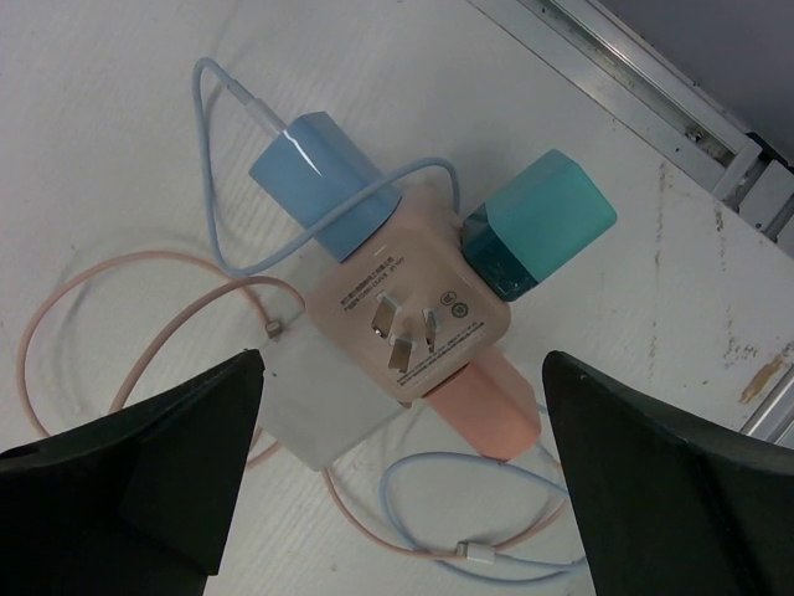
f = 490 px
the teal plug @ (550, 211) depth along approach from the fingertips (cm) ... 4
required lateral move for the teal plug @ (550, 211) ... right
